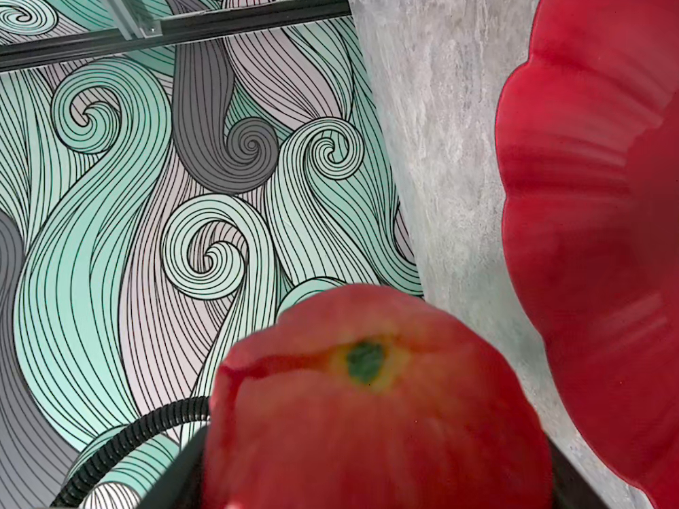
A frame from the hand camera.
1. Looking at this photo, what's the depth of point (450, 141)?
48.8 cm
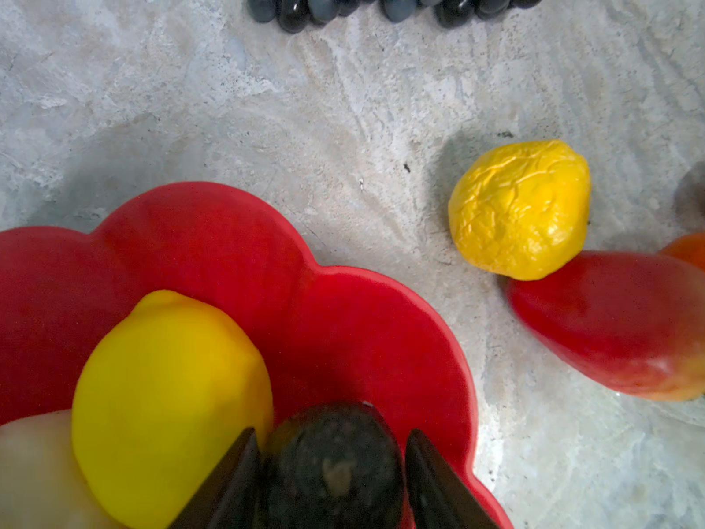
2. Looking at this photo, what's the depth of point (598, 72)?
18.7 cm
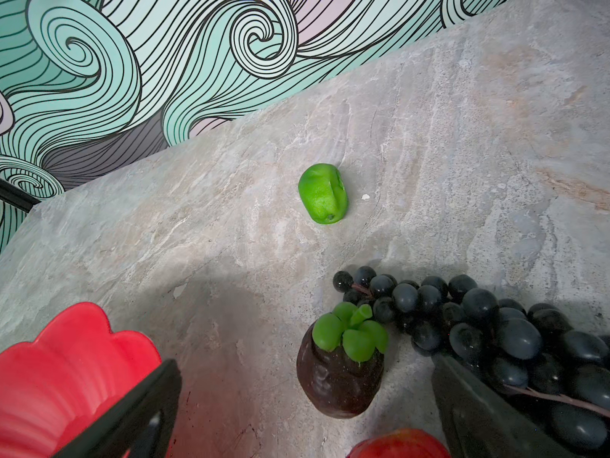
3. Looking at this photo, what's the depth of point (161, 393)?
8.4 cm
